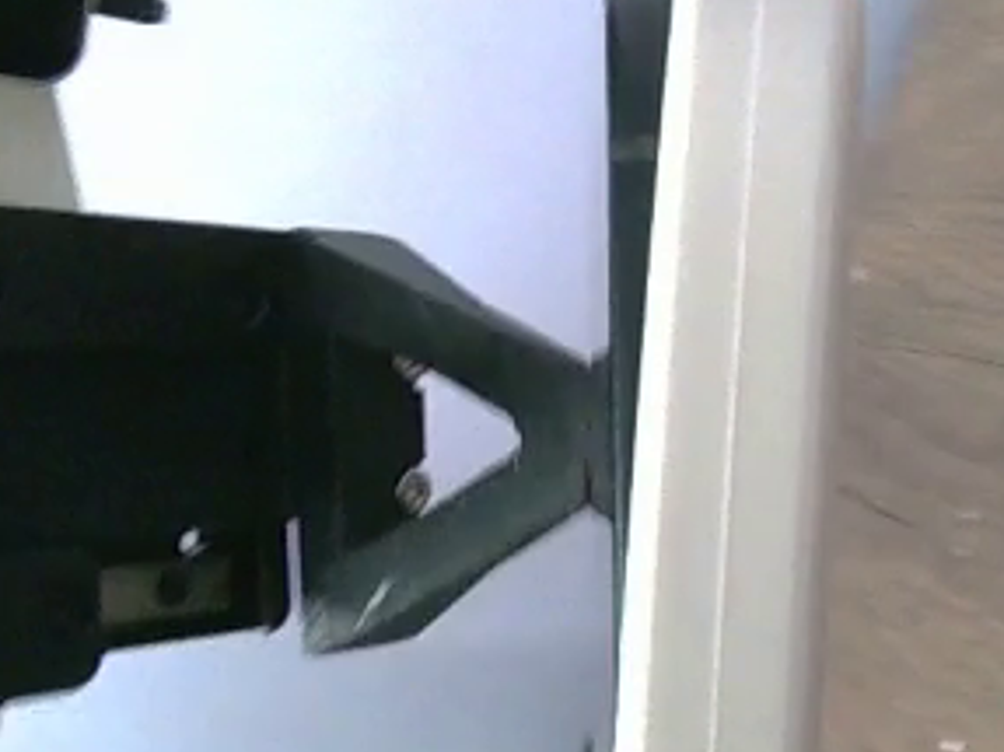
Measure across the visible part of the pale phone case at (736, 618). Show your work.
Physical size ≈ 1.2 cm
Edge pixels: (618, 613), (821, 623)
Size in the image = sqrt((821 - 618)^2 + (623 - 613)^2) = 203 px
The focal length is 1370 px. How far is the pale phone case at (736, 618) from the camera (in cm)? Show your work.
Depth = focal length * physical size / size in the image = 1370 * 1.2 / 203 = 8.1 cm
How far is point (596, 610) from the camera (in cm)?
74.8
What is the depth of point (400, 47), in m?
0.662
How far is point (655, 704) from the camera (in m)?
0.078
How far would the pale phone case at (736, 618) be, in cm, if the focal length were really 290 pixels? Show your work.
Depth = focal length * physical size / size in the image = 290 * 1.2 / 203 = 1.7 cm
